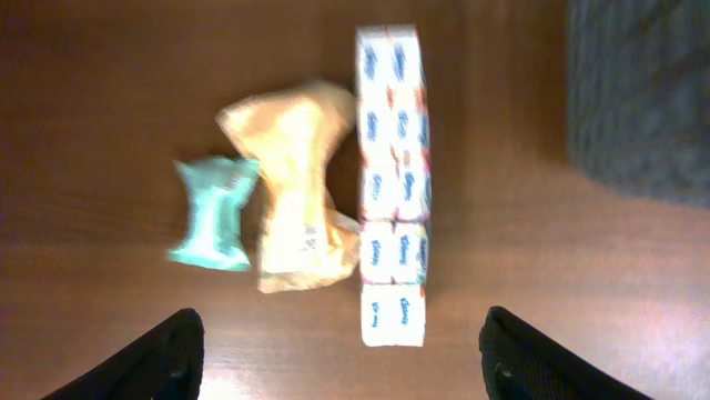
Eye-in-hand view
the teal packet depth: 14.6 in
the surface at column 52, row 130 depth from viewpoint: 17.8 in
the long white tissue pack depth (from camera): 12.7 in
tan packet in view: yes
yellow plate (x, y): not in the image
